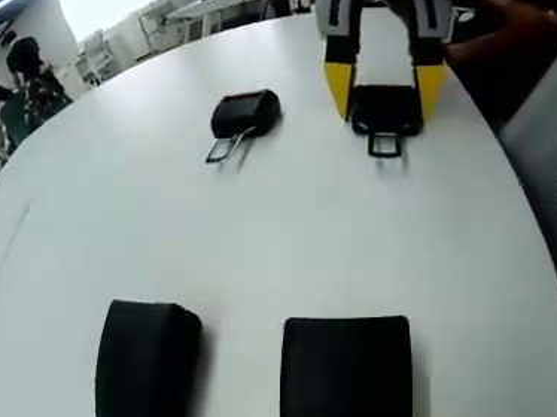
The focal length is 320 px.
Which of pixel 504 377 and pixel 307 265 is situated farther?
pixel 307 265

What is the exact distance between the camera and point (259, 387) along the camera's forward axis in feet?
0.41

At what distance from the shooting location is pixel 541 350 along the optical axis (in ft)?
0.32

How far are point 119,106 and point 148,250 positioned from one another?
0.37 metres

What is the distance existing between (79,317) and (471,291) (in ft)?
0.82

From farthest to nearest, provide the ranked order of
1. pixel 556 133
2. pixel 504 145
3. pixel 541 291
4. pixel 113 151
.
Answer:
pixel 113 151 > pixel 504 145 > pixel 556 133 > pixel 541 291

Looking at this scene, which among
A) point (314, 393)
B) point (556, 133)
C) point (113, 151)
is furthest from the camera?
point (113, 151)

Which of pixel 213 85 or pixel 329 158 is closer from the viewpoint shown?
pixel 329 158

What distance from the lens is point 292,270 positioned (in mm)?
163

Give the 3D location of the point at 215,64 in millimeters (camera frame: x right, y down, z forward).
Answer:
(-102, -219, 437)

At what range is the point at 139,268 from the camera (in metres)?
0.20

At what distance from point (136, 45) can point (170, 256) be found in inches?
178.87

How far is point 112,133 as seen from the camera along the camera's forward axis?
1.251 feet

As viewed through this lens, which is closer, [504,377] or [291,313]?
[504,377]

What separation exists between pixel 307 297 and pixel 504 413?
11.0 cm

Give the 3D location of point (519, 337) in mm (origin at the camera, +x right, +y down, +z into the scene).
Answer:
(110, 55, 105)

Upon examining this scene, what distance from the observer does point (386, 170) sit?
0.20 meters

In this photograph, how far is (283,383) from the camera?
3.73 inches

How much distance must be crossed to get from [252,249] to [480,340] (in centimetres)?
13.0

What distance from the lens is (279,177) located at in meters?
0.21

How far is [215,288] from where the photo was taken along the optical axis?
169mm

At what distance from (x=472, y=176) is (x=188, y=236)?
0.619ft

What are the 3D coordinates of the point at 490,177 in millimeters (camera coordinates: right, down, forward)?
(134, -27, 172)
